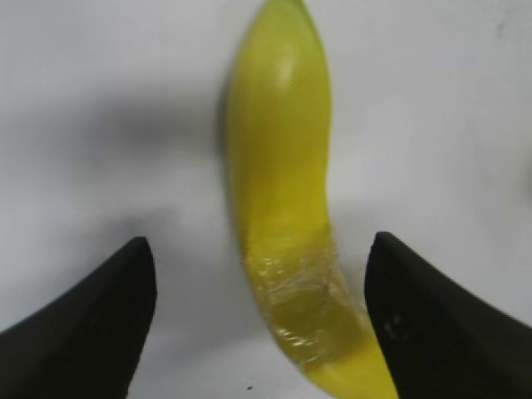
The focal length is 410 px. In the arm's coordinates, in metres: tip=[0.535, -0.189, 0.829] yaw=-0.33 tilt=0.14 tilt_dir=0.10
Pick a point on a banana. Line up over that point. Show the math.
Banana: pixel (287, 224)
Where the gripper would land: (257, 246)
Offset right in the image ≈ 0.010 m
Offset up in the image ≈ 0.007 m
Image right, in the arm's axes = (cos(yaw), sin(yaw)) = (cos(-0.33), sin(-0.33)) = (0.946, -0.324)
Image up, in the arm's axes = (-sin(yaw), cos(yaw)) = (0.324, 0.946)
Move = offset right × image right + offset up × image up = 0.010 × (0.946, -0.324) + 0.007 × (0.324, 0.946) = (0.012, 0.003) m
Target = tip + move = (0.535, -0.189) + (0.012, 0.003) = (0.547, -0.186) m
Length of the move = √(0.012² + 0.003²) = 0.012 m
Lined up to begin with (within 0.02 m)? 0.012 < 0.02, so yes
